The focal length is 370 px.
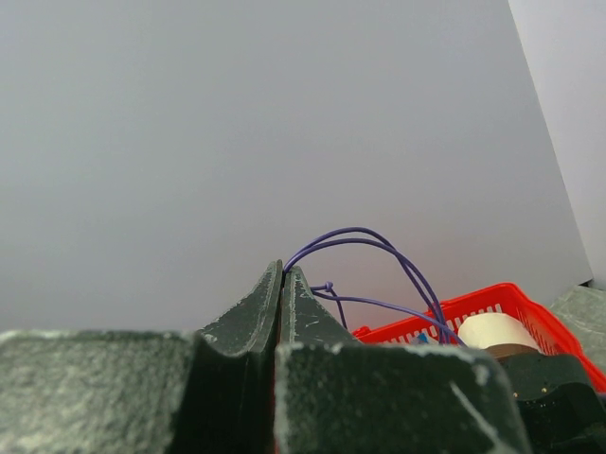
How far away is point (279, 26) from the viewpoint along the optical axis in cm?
67.7

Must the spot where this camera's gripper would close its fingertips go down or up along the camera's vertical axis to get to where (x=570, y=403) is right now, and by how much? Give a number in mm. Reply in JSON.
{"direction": "down", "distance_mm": 118}

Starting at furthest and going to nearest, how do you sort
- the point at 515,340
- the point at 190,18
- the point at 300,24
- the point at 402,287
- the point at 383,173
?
the point at 402,287
the point at 383,173
the point at 300,24
the point at 190,18
the point at 515,340

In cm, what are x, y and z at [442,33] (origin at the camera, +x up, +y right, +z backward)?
(40.8, 29.3, -76.4)

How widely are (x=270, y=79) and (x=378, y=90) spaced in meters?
0.220

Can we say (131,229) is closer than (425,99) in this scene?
Yes

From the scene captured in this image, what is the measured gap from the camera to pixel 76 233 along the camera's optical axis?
63.5cm

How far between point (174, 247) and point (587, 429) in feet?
2.020

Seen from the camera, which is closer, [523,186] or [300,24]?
[300,24]

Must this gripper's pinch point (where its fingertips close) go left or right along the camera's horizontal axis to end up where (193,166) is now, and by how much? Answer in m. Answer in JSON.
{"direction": "left", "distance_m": 0.190}

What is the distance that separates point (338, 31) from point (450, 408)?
0.786 metres

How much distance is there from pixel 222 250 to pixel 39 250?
0.307 metres

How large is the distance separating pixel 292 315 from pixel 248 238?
0.629 meters

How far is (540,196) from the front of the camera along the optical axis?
889 mm

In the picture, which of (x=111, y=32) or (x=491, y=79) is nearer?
(x=111, y=32)

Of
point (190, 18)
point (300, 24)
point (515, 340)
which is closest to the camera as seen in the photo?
point (515, 340)

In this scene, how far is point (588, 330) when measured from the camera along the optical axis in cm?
80.6

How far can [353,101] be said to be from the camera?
0.734m

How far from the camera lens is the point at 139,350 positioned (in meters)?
0.033

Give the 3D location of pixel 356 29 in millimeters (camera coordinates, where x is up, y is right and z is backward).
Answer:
(389, 106, -716)

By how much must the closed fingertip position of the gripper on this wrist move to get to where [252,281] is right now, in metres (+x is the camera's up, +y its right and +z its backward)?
(-0.084, -0.091, -0.579)

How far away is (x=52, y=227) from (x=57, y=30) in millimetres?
318

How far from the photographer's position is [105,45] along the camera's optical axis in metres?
0.605

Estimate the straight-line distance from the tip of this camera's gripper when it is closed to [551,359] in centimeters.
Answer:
28.3

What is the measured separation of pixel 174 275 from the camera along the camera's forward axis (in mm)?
688

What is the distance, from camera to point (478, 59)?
0.794 metres

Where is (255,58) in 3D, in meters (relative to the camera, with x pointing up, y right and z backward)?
(0.312, -0.085, -0.672)
